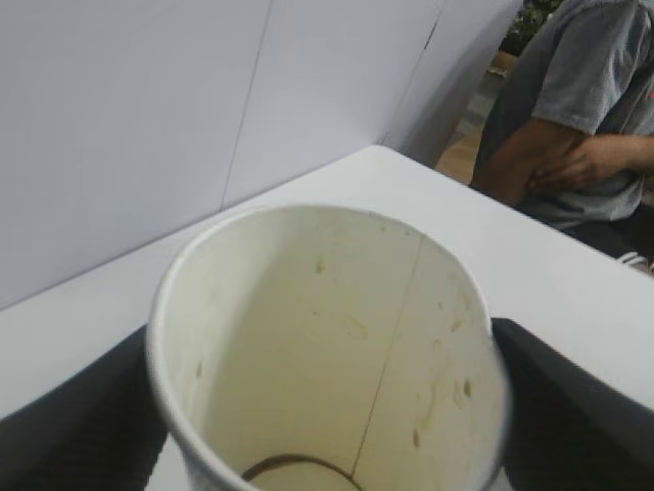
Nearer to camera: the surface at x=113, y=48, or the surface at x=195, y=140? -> The surface at x=113, y=48.
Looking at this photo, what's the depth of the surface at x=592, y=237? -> 79.6 cm.
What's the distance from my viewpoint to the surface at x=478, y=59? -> 91.4 cm.
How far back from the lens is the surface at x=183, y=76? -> 39.9 cm.
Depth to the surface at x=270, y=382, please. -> 16.7 cm.
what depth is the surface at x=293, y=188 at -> 63.0 cm.
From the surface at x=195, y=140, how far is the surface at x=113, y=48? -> 12.2 cm.
